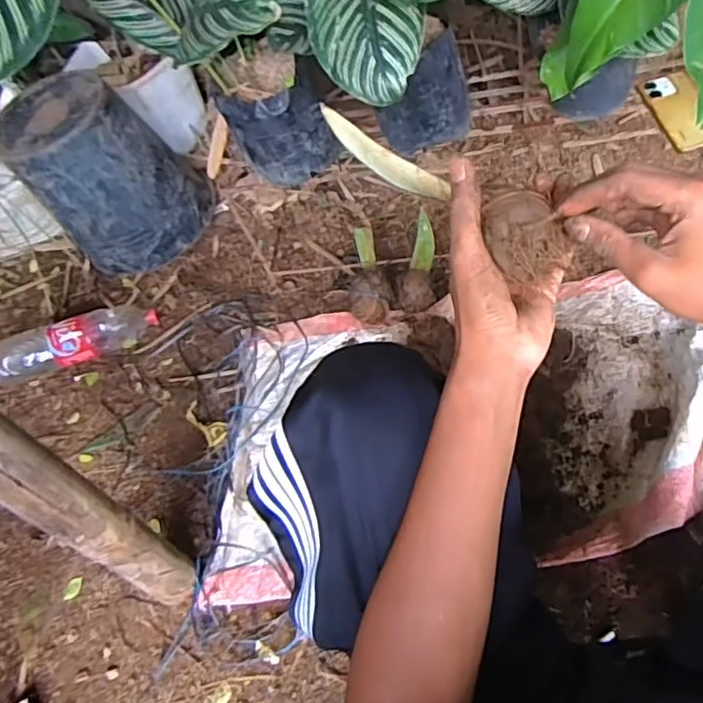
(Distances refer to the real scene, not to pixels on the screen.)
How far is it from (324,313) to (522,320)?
837mm

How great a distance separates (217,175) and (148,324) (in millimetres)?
436

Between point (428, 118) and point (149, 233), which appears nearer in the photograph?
point (428, 118)

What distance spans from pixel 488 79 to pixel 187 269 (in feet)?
2.93

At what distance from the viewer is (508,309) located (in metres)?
0.36

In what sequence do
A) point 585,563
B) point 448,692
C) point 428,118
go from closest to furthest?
1. point 448,692
2. point 585,563
3. point 428,118

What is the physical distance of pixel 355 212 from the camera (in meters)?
1.34

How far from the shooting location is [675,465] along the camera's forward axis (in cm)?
76.4

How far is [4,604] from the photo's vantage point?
1.02m

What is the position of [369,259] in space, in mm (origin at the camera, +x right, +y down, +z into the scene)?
(39, -174, 1137)

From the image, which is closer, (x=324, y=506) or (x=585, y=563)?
(x=324, y=506)

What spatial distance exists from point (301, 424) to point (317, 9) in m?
0.54

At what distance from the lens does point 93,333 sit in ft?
4.30

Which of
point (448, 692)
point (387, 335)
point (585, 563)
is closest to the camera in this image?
point (448, 692)

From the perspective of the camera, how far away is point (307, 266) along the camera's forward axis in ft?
4.27

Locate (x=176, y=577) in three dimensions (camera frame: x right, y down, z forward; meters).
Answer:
(-0.236, 0.315, 0.871)

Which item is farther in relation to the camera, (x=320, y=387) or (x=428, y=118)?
(x=428, y=118)

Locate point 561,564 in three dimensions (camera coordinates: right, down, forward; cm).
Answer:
(29.1, 29.4, 78.0)

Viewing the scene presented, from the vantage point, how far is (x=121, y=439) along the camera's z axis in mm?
1163

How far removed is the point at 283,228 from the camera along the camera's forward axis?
1.39m

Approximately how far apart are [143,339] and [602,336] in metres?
0.92

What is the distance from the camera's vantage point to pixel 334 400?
410 millimetres

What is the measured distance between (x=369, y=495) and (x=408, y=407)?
66 millimetres
